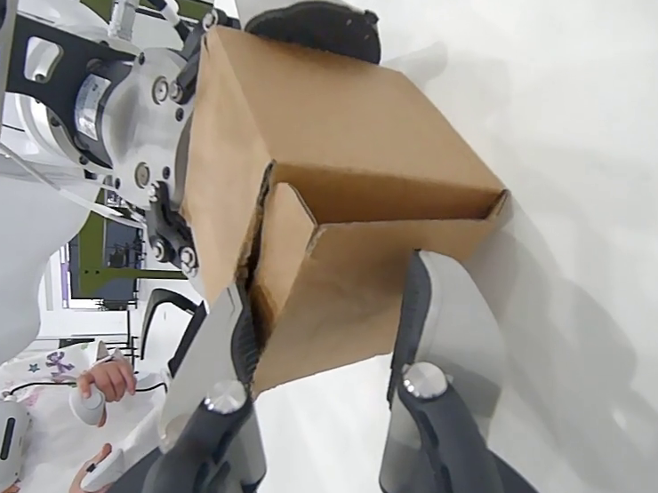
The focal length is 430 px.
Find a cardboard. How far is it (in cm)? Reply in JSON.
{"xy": [323, 169], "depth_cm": 11.0}
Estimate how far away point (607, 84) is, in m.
0.114
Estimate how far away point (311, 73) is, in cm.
14.5
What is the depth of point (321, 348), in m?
0.143
